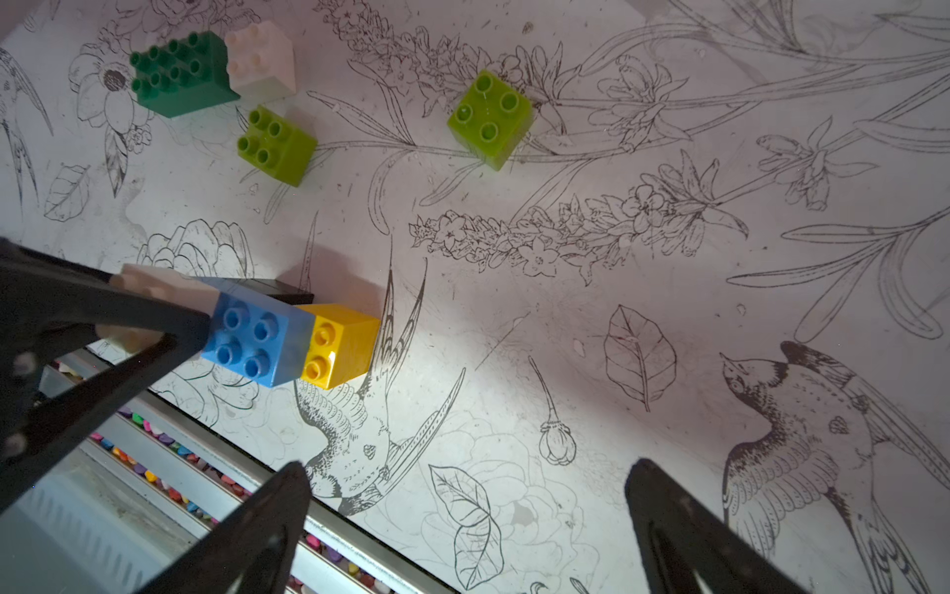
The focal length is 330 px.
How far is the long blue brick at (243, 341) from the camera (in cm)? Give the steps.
True size ≈ 3.5 cm
Edge pixels: (232, 370), (263, 295)
Apparent size = √((263 - 232)² + (370 - 295)²) = 81 px
Distance = focal length · true size / apparent size = 330 · 3.5 / 81 = 14.3 cm
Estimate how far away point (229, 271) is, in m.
0.23
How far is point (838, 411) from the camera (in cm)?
15.1
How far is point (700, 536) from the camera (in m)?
0.07
